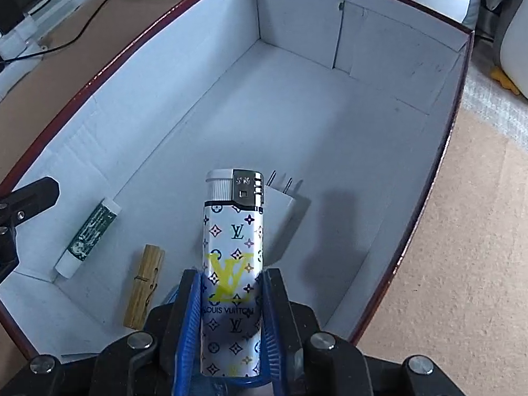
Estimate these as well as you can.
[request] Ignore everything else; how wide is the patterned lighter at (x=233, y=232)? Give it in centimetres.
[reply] 2.0 centimetres
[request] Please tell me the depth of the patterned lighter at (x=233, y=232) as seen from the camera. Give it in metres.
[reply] 0.118 metres
